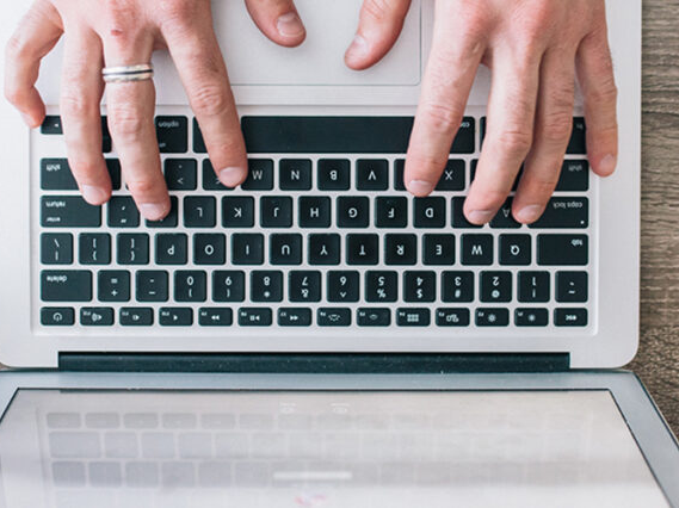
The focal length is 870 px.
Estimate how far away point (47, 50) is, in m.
0.422
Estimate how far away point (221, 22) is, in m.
0.420
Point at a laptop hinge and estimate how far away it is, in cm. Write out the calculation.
Location: (310, 363)
Edge pixels: (57, 363), (567, 363)
Apparent size = 567 - 57 = 510 px
Actual size: about 25.2 cm
Distance = focal length * actual size / apparent size = 870 * 25.2 / 510 = 43.0 cm
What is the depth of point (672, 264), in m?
0.450
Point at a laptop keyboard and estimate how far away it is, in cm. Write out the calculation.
Location: (308, 239)
Edge pixels: (34, 239), (586, 243)
Apparent size = sqrt((586 - 34)^2 + (243 - 239)^2) = 552 px
Actual size: about 26.9 cm
Distance = focal length * actual size / apparent size = 870 * 26.9 / 552 = 42.4 cm
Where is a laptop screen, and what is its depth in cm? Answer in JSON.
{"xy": [308, 448], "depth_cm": 39.6}
